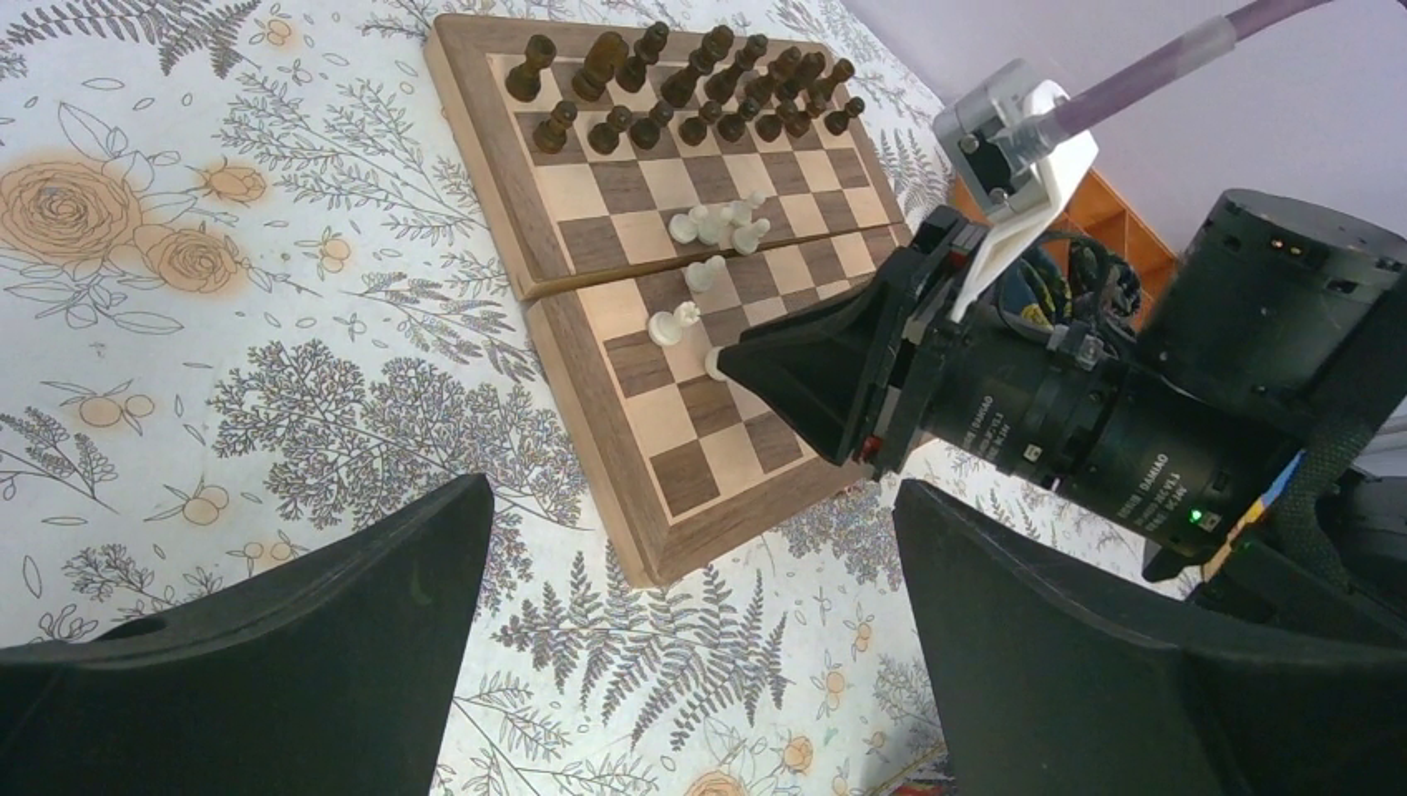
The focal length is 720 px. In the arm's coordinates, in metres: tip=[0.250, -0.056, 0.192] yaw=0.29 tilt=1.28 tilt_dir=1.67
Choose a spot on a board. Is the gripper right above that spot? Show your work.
Board: at (583, 206)
Where the gripper would land: (465, 581)
Gap right in the image ≈ 0.029 m
Gap up in the image ≈ 0.182 m
Image right, in the arm's axes = (cos(yaw), sin(yaw)) = (cos(0.29), sin(0.29)) = (0.958, 0.286)
Image up, in the arm's axes = (-sin(yaw), cos(yaw)) = (-0.286, 0.958)
Move = gap right · image right + gap up · image up = 0.029 · (0.958, 0.286) + 0.182 · (-0.286, 0.958) = (-0.024, 0.183) m
New position = tip + move = (0.250, -0.056) + (-0.024, 0.183) = (0.226, 0.127) m
Distance to move = √((-0.024)² + 0.183²) = 0.185 m
Lined up (within 0.02 m)? 0.185 ≥ 0.02, so no
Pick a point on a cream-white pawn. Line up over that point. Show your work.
Cream-white pawn: at (666, 324)
Where the gripper would land: (465, 581)
Gap right in the image ≈ 0.075 m
Gap up in the image ≈ 0.127 m
Image right, in the arm's axes = (cos(yaw), sin(yaw)) = (cos(0.29), sin(0.29)) = (0.958, 0.286)
Image up, in the arm's axes = (-sin(yaw), cos(yaw)) = (-0.286, 0.958)
Move = gap right · image right + gap up · image up = 0.075 · (0.958, 0.286) + 0.127 · (-0.286, 0.958) = (0.036, 0.143) m
New position = tip + move = (0.250, -0.056) + (0.036, 0.143) = (0.286, 0.087) m
Distance to move = √(0.036² + 0.143²) = 0.147 m
Lined up already (within 0.02 m)? 0.147 ≥ 0.02, so no
